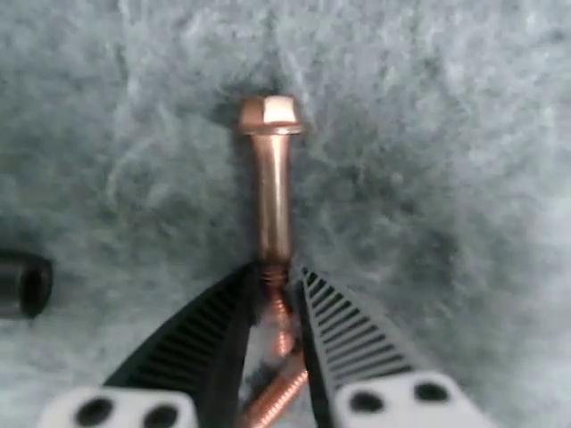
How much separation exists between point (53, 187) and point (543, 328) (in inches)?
5.97

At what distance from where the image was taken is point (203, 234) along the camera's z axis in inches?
4.55

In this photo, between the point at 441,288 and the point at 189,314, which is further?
the point at 441,288

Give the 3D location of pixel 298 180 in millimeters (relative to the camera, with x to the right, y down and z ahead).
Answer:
(4, -10, 114)

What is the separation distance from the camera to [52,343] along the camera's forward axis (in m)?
0.118

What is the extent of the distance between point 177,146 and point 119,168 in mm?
17

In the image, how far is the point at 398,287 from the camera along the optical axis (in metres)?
0.121

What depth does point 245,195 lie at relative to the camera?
114 mm

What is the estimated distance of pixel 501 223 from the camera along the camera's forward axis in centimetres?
12.0

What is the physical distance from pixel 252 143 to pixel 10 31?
69mm

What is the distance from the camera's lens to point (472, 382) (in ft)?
0.420

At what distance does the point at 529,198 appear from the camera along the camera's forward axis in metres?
0.119

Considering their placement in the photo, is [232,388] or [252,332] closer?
[232,388]

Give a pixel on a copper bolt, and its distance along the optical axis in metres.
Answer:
(272, 178), 0.106 metres

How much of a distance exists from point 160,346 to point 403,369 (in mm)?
53

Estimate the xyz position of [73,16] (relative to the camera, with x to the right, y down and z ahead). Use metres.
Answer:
(-0.055, -0.051, 0.104)

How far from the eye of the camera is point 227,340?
3.72 inches
